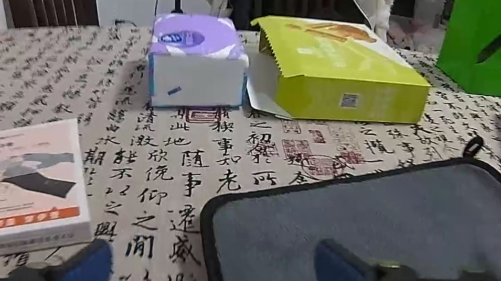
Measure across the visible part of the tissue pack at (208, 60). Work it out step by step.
Real size ≈ 9.8 cm
Endpoints: (148, 60), (248, 60)
Apparent size = 248 - 148 = 100 px
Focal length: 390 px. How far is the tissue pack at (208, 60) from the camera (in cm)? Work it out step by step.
Distance from the camera = focal length · real size / apparent size = 390 · 9.8 / 100 = 38.2 cm
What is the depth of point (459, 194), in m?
0.29
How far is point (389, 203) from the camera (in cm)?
28.3
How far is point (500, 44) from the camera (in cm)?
46.2
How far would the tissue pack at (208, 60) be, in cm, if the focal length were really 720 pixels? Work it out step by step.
Distance from the camera = focal length · real size / apparent size = 720 · 9.8 / 100 = 70.6 cm
